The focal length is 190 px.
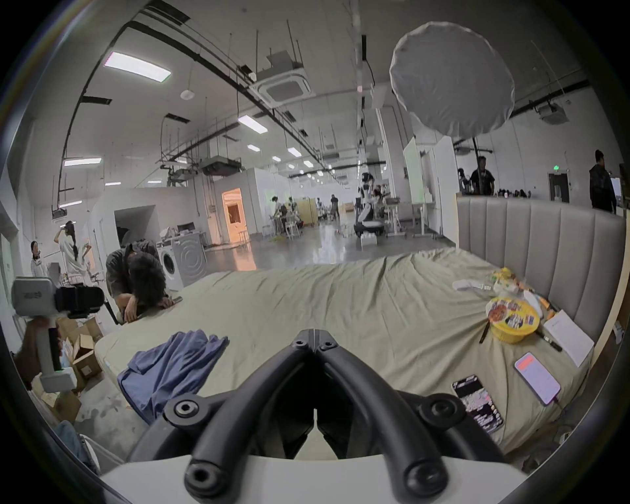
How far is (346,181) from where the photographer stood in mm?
6846

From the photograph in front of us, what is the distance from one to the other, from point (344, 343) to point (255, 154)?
820.8cm

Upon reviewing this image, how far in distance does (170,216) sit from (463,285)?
8160mm

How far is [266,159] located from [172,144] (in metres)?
4.294

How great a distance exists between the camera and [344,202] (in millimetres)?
6985

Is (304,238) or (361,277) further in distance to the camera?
(304,238)

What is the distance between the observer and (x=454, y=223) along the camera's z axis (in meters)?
2.423

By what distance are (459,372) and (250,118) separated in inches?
204.32

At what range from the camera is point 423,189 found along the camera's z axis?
327.4 cm

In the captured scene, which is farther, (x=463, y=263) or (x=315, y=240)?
(x=315, y=240)

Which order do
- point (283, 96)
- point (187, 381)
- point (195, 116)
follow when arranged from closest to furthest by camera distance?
point (187, 381)
point (283, 96)
point (195, 116)

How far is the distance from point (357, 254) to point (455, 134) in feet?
7.952

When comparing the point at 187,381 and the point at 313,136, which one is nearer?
the point at 187,381

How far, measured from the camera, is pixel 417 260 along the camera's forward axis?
3.184 ft

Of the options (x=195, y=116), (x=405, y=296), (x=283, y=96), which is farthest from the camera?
(x=195, y=116)

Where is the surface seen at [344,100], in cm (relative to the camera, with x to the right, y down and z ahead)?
(104.8, -550.6, 527.3)

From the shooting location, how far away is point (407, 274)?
0.827 metres

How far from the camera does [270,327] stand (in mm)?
599

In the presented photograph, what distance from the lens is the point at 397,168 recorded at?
5.145 m

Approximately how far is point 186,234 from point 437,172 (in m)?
4.414

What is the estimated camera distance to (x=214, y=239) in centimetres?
695.9

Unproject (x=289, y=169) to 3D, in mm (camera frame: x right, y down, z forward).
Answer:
(-1084, -3469, 7242)

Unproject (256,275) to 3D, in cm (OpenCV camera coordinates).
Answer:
(-38.9, 15.6, 119.6)
